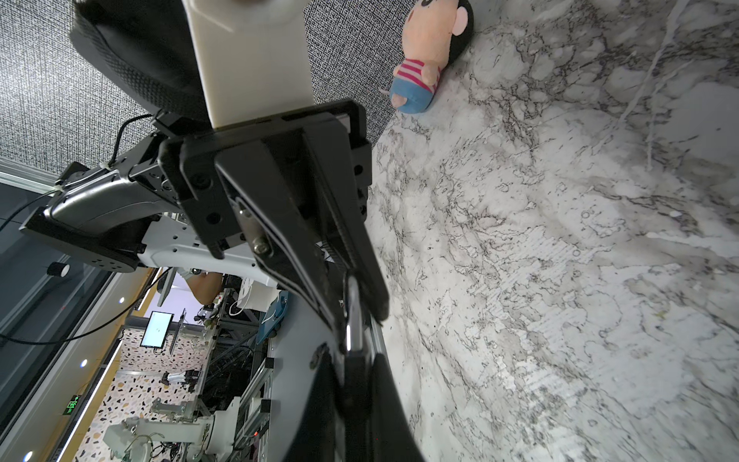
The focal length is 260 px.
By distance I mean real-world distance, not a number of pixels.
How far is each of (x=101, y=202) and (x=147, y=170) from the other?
0.100 metres

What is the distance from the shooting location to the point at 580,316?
19.5 cm

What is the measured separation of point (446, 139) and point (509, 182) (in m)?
0.141

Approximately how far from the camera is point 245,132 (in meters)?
0.111

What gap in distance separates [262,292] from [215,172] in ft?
2.845

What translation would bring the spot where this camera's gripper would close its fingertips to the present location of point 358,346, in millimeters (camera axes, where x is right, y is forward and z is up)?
(1, -17, 16)

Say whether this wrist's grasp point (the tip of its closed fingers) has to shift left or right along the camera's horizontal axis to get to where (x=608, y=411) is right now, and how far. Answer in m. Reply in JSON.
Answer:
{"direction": "right", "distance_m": 0.166}

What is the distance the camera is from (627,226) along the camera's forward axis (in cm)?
18.7

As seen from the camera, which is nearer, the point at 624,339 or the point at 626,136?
the point at 624,339

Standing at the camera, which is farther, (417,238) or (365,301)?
(417,238)

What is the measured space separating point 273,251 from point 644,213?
25.0 centimetres

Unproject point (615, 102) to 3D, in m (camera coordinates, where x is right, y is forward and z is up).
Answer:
(0.217, 0.218, 0.094)

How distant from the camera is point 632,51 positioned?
8.57 inches

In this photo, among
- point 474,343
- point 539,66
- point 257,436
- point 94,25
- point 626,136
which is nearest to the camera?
point 94,25

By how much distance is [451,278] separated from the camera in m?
0.310

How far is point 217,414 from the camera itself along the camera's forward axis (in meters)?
0.865

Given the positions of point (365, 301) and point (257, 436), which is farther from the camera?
point (257, 436)

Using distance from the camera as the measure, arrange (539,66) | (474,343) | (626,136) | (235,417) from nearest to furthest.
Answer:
(626,136)
(474,343)
(539,66)
(235,417)

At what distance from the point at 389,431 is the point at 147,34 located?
0.626 ft

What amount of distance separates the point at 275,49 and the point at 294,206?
63 millimetres

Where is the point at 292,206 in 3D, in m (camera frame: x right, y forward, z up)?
(-0.024, 0.095, 0.005)

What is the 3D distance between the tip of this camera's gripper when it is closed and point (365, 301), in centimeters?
2.7

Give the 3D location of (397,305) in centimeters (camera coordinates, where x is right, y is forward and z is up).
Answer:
(5.6, 38.1, -11.5)

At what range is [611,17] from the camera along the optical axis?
0.789 feet

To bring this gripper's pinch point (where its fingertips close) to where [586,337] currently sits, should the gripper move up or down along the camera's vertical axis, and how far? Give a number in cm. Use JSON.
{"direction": "down", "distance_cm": 2.9}

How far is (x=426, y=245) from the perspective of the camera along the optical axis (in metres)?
0.365

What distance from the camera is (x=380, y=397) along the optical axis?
7.0cm
